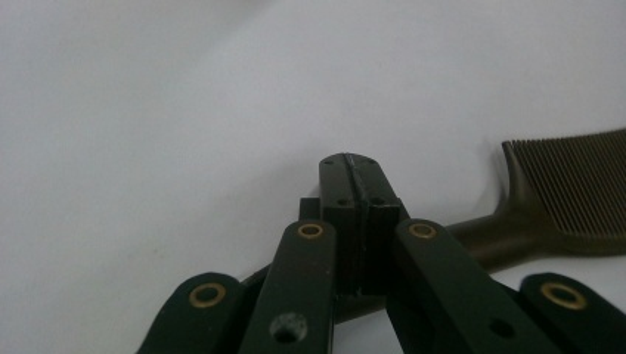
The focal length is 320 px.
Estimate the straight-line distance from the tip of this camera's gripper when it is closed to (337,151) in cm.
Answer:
1.3

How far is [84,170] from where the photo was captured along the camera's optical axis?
0.323 feet

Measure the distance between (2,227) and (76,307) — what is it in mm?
31

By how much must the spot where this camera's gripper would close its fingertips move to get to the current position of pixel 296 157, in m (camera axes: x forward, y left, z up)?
(0.002, 0.016, 0.009)

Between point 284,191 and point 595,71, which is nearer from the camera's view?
point 284,191

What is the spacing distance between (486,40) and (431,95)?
4.5 centimetres

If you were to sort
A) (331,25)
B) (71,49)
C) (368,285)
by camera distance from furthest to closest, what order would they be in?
(331,25) > (71,49) > (368,285)

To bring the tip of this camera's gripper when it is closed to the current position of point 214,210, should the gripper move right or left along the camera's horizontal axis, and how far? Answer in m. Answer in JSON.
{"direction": "left", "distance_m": 0.042}

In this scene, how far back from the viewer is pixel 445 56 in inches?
5.52

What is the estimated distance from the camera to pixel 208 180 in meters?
0.105

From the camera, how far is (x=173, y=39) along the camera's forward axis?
0.115m

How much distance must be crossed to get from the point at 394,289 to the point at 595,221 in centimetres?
9.5

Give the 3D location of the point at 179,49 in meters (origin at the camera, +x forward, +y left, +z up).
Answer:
(0.115, 0.048, 0.046)

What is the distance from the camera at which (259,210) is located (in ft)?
0.349

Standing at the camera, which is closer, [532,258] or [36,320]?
[36,320]

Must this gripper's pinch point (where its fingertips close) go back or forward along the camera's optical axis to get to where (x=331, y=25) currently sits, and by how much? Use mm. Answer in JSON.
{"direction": "forward", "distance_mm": 20}

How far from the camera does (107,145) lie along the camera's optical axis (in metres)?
0.101

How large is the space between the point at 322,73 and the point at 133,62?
67 mm

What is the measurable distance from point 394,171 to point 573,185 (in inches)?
2.75

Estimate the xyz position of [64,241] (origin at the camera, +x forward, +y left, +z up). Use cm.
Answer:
(9.3, 7.3, -1.9)

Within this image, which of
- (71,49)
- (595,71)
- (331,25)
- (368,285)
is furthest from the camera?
(595,71)

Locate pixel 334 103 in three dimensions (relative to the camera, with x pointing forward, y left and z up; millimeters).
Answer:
(123, -8, 28)

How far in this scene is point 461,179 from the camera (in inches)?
4.98

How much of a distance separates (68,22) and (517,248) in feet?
0.555

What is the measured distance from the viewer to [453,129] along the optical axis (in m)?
0.132

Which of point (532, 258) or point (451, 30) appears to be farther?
point (451, 30)

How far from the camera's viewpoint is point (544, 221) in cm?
11.0
